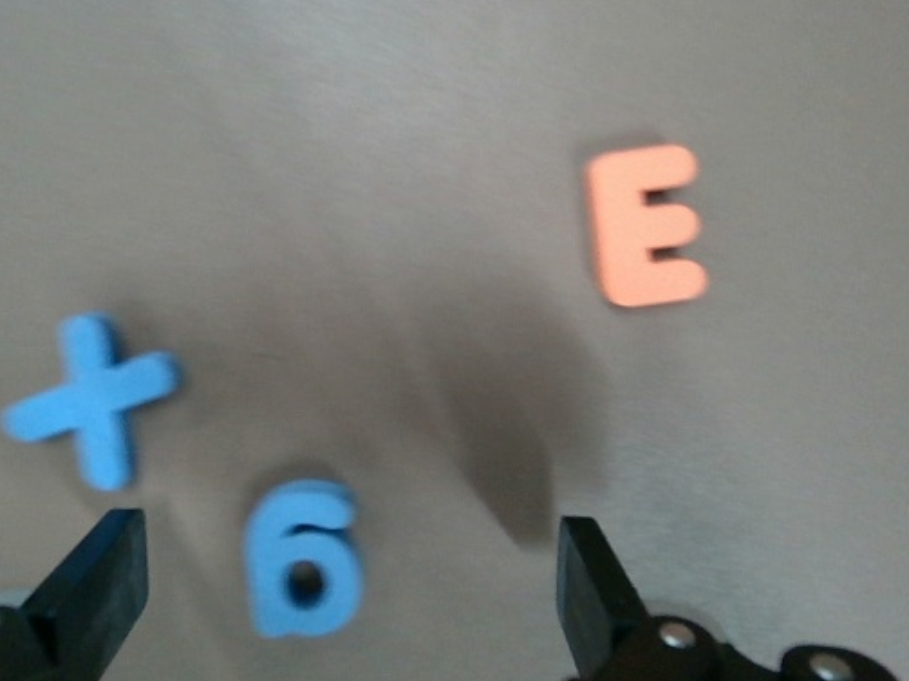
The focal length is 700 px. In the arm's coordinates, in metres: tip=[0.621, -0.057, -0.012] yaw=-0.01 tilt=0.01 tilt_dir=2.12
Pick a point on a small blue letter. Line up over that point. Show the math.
Small blue letter: pixel (306, 578)
Where the gripper would land: (353, 548)
Error right in the image ≈ -0.011 m
Error up in the image ≈ -0.004 m
Image right, in the arm's axes = (cos(yaw), sin(yaw)) = (cos(-0.01), sin(-0.01)) = (1.000, -0.010)
Image up, in the arm's axes = (-sin(yaw), cos(yaw)) = (0.010, 1.000)
Move = error right × image right + error up × image up = -0.011 × (1.000, -0.010) + (-0.004) × (0.010, 1.000) = (-0.011, -0.004) m
Target = tip + move = (0.621, -0.057) + (-0.011, -0.004) = (0.610, -0.061) m
Length of the move = √((-0.011)² + (-0.004)²) = 0.012 m
Lined up to begin with (within 0.02 m)? 0.012 < 0.02, so yes
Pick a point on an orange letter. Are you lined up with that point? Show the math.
Orange letter: pixel (631, 226)
Where the gripper would land: (353, 548)
Error right in the image ≈ 0.059 m
Error up in the image ≈ 0.075 m
Image right, in the arm's axes = (cos(yaw), sin(yaw)) = (cos(-0.01), sin(-0.01)) = (1.000, -0.010)
Image up, in the arm's axes = (-sin(yaw), cos(yaw)) = (0.010, 1.000)
Move = error right × image right + error up × image up = 0.059 × (1.000, -0.010) + 0.075 × (0.010, 1.000) = (0.060, 0.074) m
Target = tip + move = (0.621, -0.057) + (0.060, 0.074) = (0.681, 0.017) m
Length of the move = √(0.060² + 0.074²) = 0.095 m
Lined up (within 0.02 m)? 0.095 ≥ 0.02, so no
